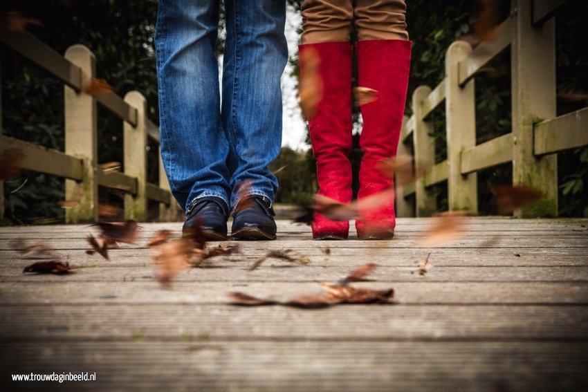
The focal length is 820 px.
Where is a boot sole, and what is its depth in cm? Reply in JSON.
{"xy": [252, 234], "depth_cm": 189.5}
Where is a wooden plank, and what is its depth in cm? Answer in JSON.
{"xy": [484, 53], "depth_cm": 306.7}
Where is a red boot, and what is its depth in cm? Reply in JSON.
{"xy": [380, 125], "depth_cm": 199.1}
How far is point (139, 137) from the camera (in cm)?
442.1
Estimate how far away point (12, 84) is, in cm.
438.5
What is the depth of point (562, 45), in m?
3.174
